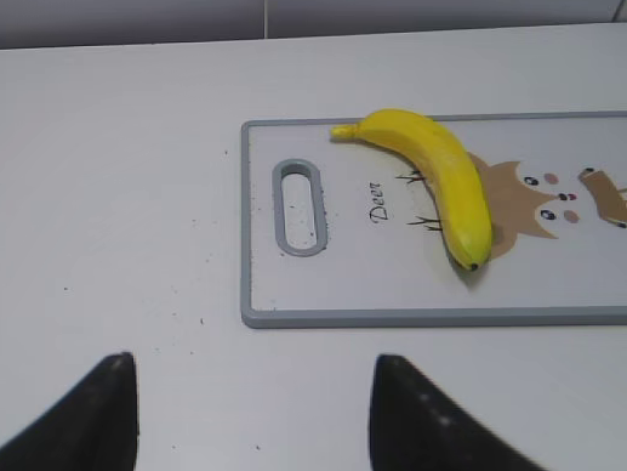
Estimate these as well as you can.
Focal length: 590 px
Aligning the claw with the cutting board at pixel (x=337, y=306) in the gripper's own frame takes 0.06 meters to the right and 0.12 meters down.
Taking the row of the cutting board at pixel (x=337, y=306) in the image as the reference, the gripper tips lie below it.
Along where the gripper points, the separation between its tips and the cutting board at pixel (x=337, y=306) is 0.27 meters.
